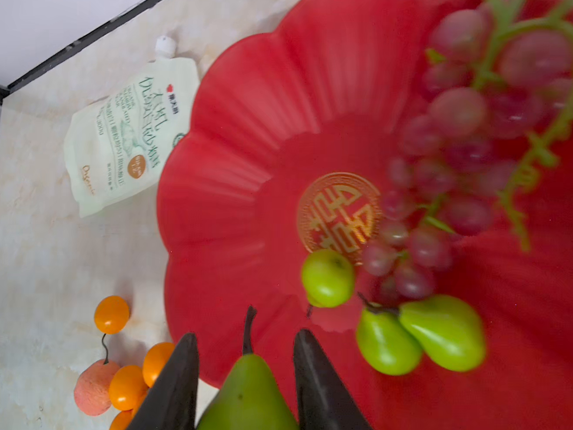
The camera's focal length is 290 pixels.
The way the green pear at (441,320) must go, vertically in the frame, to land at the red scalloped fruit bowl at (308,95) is up.
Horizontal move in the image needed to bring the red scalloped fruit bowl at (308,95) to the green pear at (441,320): right.
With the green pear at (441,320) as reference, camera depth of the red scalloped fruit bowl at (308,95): farther.
